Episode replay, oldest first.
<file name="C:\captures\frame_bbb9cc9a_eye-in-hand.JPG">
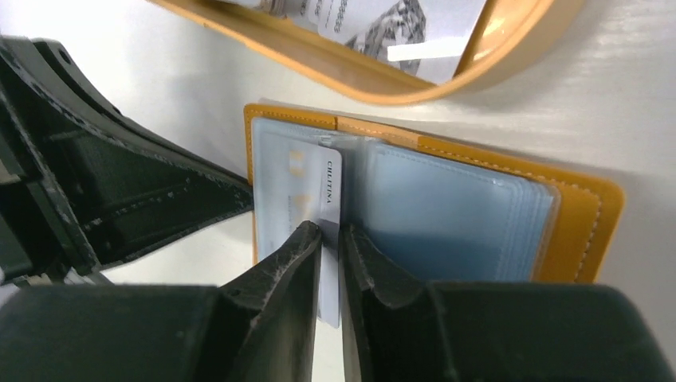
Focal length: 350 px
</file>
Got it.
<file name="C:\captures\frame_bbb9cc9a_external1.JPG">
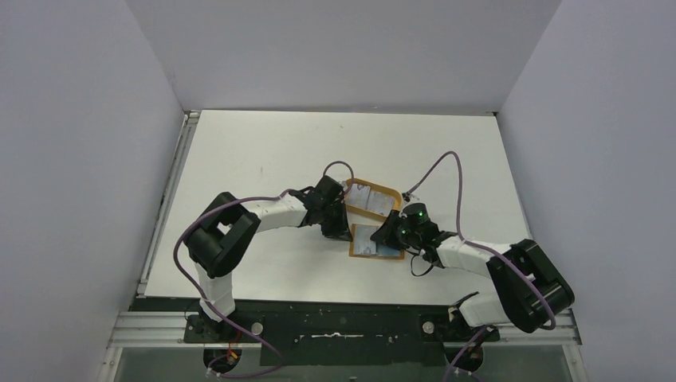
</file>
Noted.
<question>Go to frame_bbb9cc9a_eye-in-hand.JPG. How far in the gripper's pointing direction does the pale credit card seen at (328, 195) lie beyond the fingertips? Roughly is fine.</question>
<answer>1 cm</answer>
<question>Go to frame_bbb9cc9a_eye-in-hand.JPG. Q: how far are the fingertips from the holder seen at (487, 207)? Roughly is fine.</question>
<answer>7 cm</answer>
